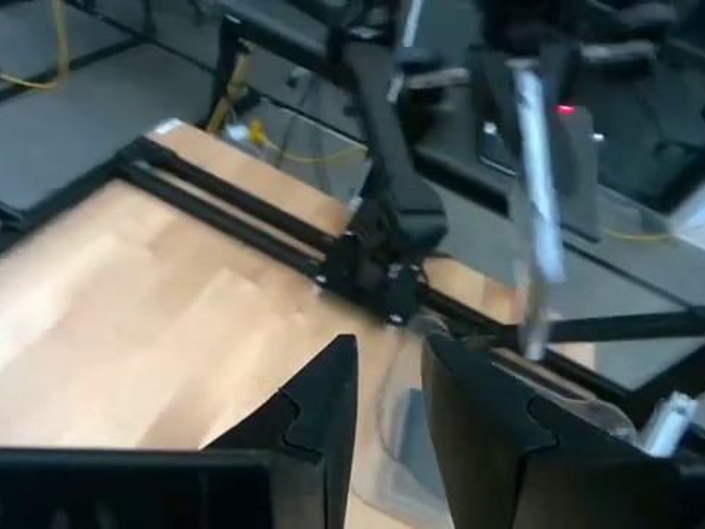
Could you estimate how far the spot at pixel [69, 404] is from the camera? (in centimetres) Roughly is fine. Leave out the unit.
41
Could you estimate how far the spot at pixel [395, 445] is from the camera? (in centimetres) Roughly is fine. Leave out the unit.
50
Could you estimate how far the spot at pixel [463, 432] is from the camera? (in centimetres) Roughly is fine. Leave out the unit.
8
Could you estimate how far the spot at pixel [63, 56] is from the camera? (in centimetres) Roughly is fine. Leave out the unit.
236
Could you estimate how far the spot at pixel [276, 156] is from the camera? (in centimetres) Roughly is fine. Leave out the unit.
235
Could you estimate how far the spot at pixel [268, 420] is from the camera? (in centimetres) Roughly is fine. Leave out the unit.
6
